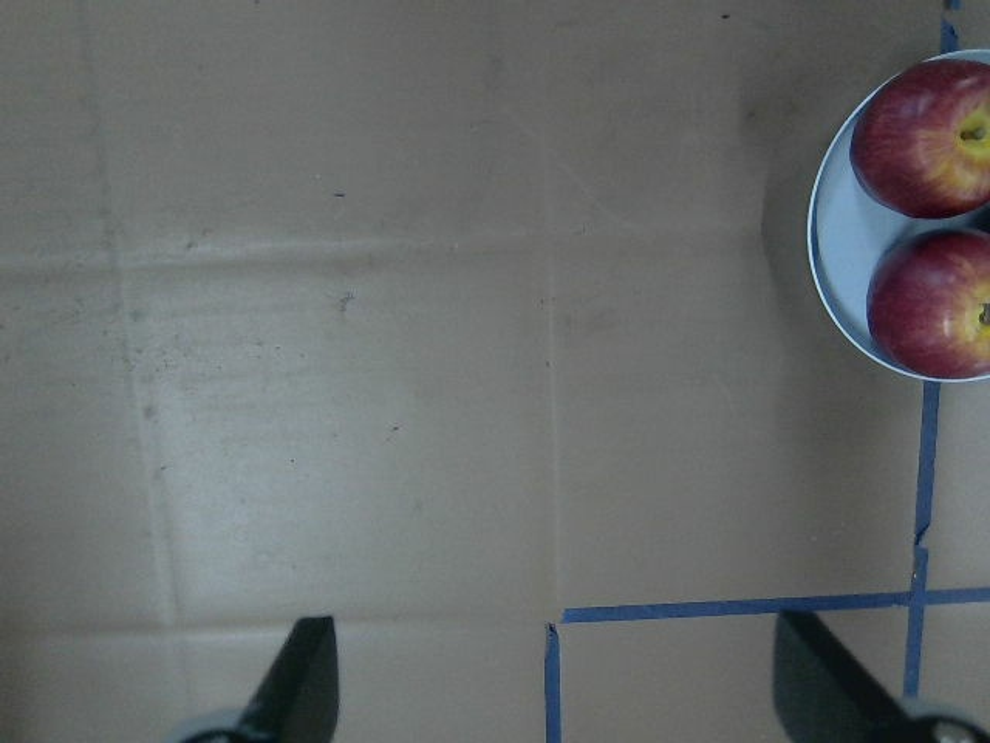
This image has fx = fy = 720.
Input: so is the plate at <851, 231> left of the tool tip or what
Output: no
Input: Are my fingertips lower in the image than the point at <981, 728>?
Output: no
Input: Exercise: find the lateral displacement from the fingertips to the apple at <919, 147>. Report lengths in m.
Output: right by 0.188
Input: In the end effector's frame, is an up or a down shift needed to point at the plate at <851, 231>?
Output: up
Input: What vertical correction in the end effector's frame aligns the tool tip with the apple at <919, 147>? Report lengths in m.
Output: up by 0.146
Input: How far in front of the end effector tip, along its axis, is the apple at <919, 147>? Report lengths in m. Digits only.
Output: 0.200
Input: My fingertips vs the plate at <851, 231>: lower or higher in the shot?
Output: lower
